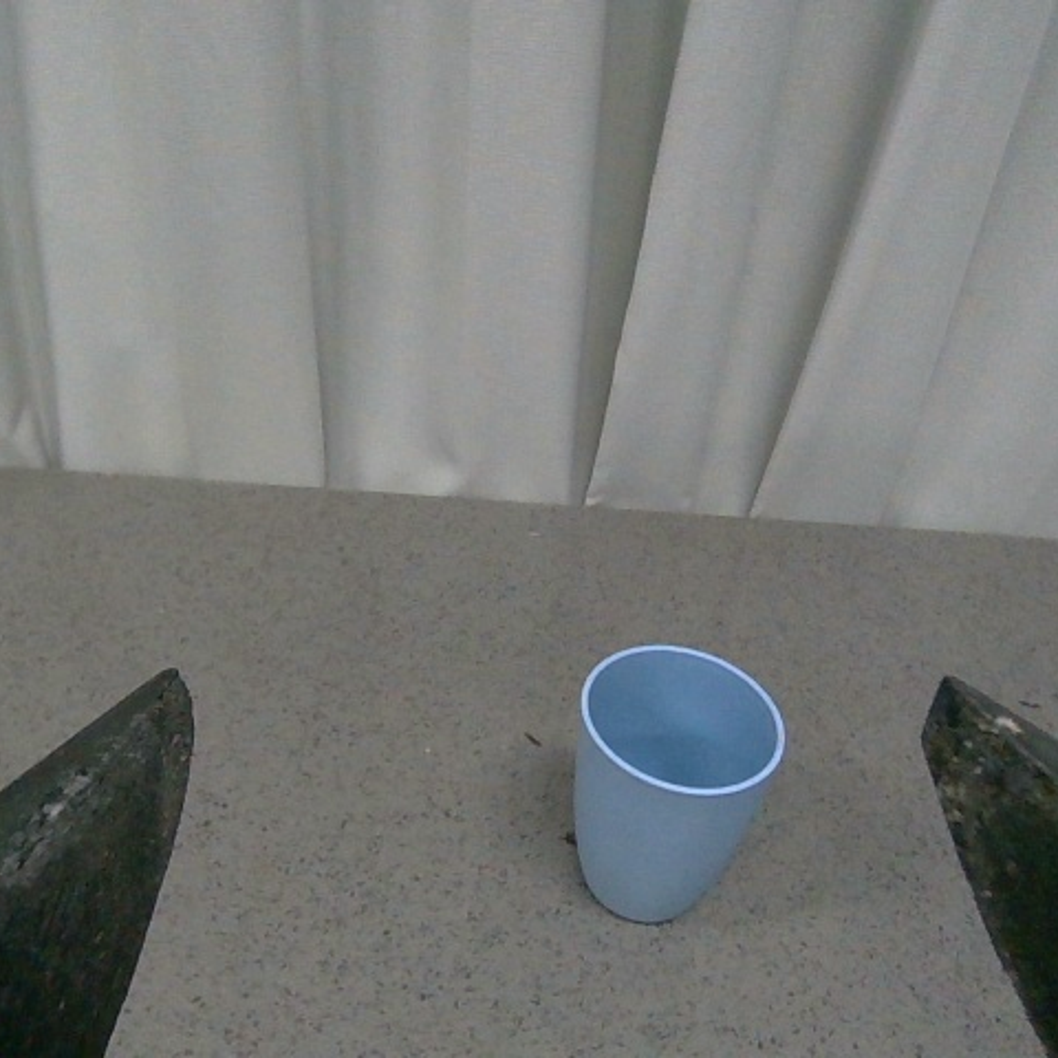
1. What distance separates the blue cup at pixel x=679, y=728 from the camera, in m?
It's roughly 0.395 m from the lens.
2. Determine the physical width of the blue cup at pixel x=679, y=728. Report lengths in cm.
Just about 7.1 cm.
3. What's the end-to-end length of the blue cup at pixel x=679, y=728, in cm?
I'd say 11.5 cm.
